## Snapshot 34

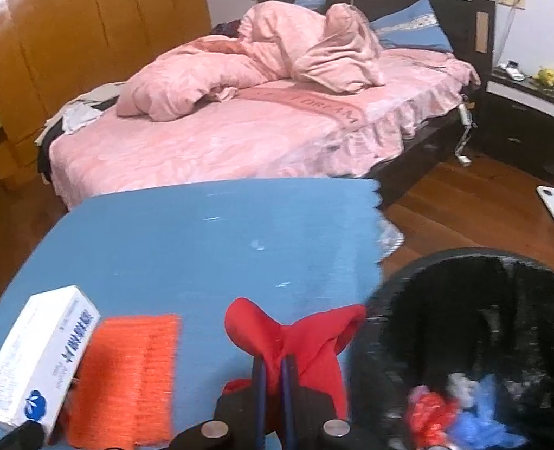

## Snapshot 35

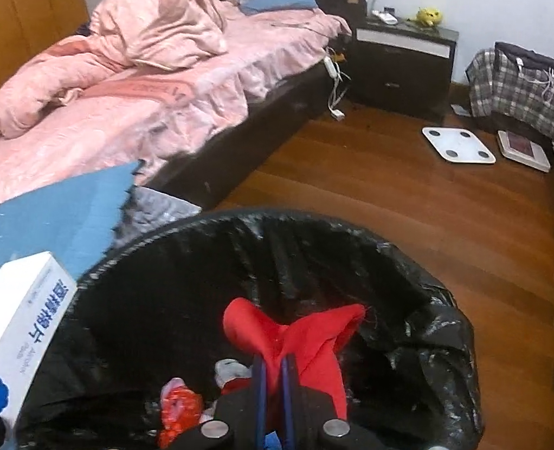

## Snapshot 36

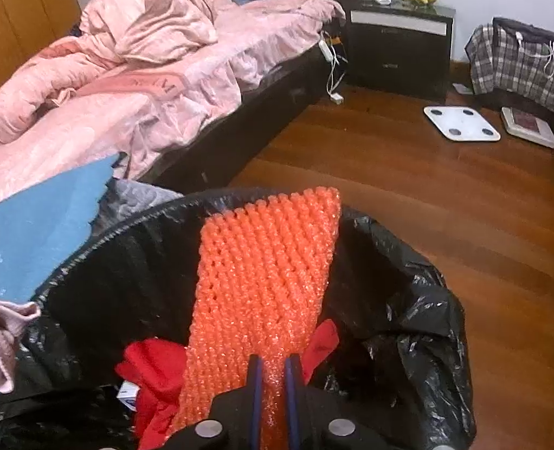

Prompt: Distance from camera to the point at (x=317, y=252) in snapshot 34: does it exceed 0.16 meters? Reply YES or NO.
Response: YES

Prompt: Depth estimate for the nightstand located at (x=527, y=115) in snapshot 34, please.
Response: 1.263 meters

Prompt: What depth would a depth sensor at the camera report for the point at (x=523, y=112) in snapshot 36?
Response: 1.284 meters

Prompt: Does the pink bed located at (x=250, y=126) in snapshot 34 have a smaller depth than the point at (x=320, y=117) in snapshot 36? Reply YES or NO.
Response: YES

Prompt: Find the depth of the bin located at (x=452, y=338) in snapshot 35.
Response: 0.194 meters

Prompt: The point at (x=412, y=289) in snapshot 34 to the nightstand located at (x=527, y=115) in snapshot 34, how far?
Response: 1.595 meters

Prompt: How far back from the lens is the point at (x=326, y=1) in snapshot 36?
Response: 1.480 meters

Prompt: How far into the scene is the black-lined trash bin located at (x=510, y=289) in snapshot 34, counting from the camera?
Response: 0.337 meters

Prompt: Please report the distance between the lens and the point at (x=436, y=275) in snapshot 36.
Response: 0.204 meters

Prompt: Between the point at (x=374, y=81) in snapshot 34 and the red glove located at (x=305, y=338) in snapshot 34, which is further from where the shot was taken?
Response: the point at (x=374, y=81) in snapshot 34

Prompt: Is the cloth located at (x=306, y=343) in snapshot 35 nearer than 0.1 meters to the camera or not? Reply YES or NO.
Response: NO

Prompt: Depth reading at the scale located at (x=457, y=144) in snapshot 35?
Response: 1.358 meters

